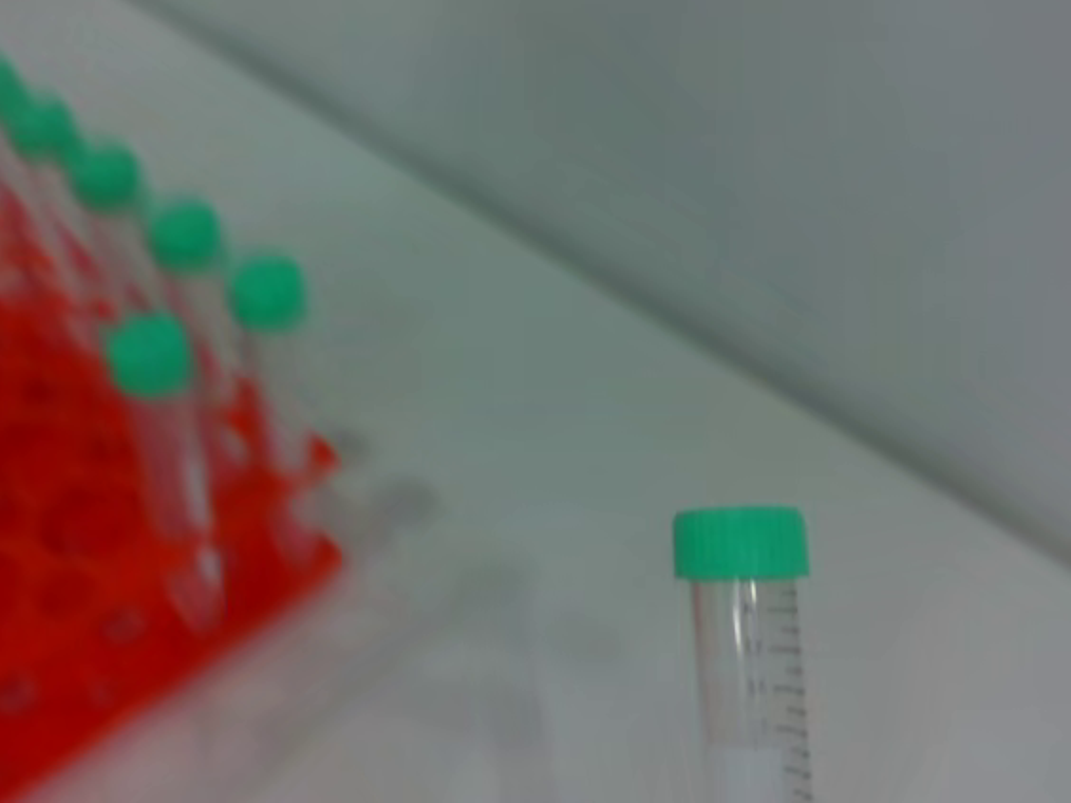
[request] Width of the green cap seen at (149,355) please. Give it in centimetres.
[reply] 2.0 centimeters
[request] Checking: how far is the green cap seen at (149,355) from my camera right now? Give it in centimetres.
[reply] 28.6 centimeters
